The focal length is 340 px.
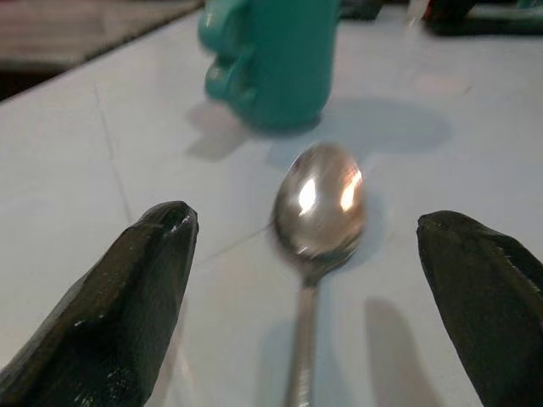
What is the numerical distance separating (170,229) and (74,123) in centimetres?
23.1

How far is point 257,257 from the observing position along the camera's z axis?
0.148m

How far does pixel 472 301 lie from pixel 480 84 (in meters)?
0.295

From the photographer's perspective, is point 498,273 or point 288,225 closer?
point 498,273

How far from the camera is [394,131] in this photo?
9.28 inches

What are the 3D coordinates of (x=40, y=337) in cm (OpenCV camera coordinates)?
(-3.7, 2.2, 5.5)

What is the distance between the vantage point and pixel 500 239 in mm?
76

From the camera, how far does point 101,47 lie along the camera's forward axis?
447mm

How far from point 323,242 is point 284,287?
24 millimetres

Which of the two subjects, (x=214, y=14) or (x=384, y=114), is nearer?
(x=214, y=14)

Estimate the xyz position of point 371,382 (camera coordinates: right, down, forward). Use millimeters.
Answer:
(31, 57, 106)

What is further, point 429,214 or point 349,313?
point 349,313

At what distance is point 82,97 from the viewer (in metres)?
0.310

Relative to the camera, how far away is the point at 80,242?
0.158m

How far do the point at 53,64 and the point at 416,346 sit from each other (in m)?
0.490

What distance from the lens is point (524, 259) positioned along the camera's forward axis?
0.070 meters

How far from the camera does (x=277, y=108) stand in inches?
8.39
